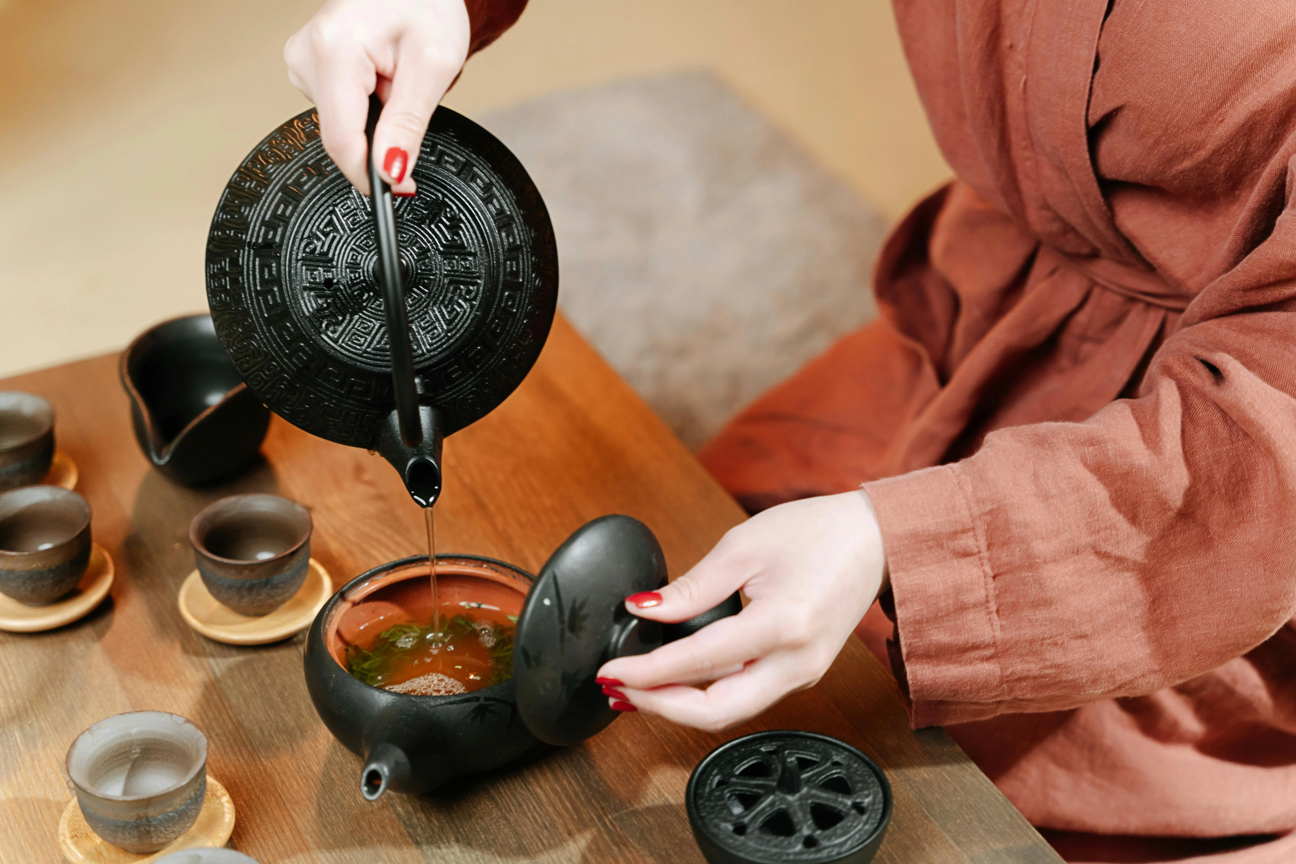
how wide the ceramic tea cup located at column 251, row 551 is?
about 0.062 metres

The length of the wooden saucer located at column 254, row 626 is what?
about 0.072 metres

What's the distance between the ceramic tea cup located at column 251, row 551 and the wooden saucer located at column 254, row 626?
about 0.049 metres

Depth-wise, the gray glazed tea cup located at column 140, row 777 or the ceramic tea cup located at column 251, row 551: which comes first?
the gray glazed tea cup

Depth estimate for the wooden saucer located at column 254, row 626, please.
about 0.906 metres

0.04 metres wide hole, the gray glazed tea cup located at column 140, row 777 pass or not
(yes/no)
no

